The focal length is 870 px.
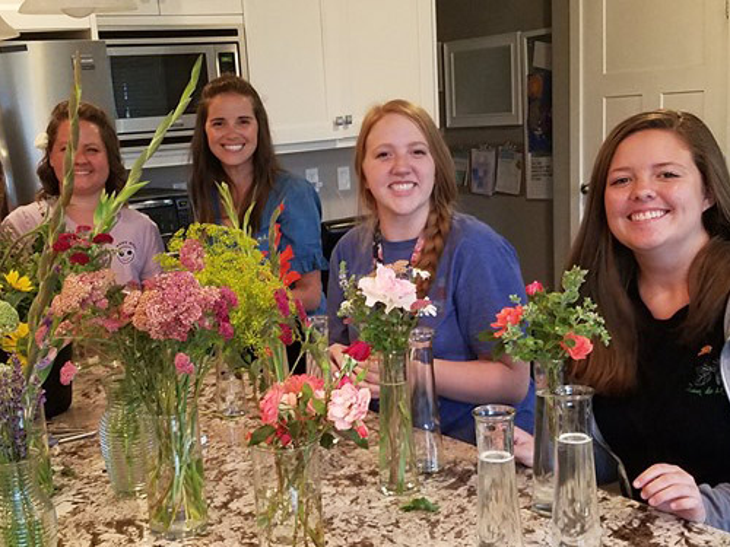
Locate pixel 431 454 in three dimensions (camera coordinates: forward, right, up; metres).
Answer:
(1.38, 0.10, -0.28)

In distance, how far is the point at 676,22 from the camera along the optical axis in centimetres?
379

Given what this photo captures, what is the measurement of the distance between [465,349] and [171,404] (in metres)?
0.78

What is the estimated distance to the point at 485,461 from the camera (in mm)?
1089

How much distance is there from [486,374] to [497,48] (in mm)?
3726

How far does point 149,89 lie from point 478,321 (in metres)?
2.08

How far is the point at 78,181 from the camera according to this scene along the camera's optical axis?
2.37 meters

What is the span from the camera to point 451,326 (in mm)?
1784

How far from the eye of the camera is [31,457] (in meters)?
1.12

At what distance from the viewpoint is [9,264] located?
4.65 feet

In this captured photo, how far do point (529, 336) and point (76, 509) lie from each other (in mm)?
731

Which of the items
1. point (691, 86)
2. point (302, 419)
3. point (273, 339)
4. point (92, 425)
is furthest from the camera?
point (691, 86)

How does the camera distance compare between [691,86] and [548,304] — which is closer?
[548,304]

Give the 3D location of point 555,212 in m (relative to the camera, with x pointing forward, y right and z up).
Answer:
(4.54, 0.97, 0.31)

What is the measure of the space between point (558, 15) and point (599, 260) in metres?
2.99

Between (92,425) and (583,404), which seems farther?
(92,425)

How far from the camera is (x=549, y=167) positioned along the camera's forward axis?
4.82m

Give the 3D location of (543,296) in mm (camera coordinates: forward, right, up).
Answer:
(1125, 227, -30)

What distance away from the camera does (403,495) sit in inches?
51.2

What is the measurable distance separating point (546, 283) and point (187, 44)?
265cm

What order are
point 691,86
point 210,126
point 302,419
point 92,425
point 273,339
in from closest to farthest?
1. point 302,419
2. point 273,339
3. point 92,425
4. point 210,126
5. point 691,86

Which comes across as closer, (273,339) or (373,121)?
(273,339)

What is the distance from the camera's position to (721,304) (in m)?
1.53
